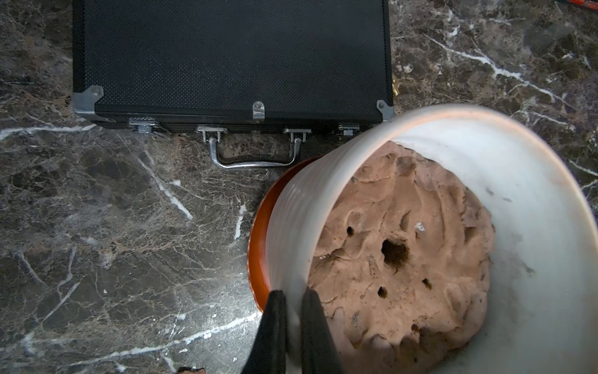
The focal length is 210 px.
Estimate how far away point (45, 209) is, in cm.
20.9
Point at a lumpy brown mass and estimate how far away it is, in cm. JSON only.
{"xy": [404, 258], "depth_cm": 13.4}
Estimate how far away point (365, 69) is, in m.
0.225
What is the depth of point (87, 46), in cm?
17.0
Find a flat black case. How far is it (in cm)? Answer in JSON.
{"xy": [226, 54], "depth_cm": 19.4}
